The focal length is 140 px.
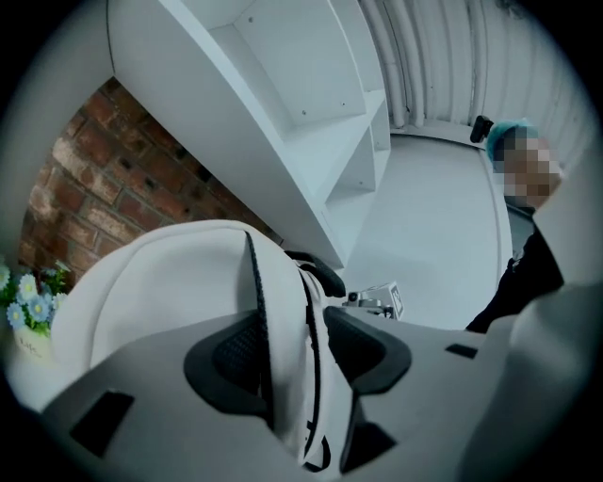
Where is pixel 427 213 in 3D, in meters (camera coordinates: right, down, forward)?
(0.743, -0.156, 0.678)

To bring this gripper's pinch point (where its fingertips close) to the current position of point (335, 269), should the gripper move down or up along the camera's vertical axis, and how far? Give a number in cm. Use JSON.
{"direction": "down", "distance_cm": 4.6}

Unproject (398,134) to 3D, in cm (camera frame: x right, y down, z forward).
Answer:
(99.6, -109.5, 110.7)

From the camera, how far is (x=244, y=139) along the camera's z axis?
5.19 inches

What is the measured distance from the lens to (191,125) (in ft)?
0.46

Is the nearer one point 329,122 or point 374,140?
point 329,122

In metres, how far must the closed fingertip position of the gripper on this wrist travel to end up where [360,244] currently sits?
0.74

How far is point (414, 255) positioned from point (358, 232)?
426mm

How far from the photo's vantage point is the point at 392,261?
658 mm

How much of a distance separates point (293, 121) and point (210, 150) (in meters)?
0.34

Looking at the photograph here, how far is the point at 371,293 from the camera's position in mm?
229

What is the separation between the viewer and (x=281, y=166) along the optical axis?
5.84 inches

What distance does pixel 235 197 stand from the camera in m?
0.41

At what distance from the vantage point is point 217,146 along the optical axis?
6.60 inches

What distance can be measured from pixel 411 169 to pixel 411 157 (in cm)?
17.6

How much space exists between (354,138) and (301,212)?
211mm

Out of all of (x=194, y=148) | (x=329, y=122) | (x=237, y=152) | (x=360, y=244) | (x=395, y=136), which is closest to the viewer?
(x=237, y=152)

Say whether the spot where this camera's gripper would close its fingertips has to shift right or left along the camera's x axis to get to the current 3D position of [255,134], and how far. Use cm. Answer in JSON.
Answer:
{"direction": "left", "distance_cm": 5.3}

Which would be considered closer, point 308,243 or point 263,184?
point 263,184

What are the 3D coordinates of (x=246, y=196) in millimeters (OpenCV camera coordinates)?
(-128, -100, 308)

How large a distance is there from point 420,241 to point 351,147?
676 mm

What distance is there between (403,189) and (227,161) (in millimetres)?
1041

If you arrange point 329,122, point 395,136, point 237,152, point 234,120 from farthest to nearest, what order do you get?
1. point 395,136
2. point 329,122
3. point 237,152
4. point 234,120

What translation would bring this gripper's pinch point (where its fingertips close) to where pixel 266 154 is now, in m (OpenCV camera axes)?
(-0.048, -0.147, 0.032)

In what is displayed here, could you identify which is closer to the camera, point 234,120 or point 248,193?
point 234,120

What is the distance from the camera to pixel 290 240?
0.50 metres

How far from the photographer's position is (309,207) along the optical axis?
20.6 cm
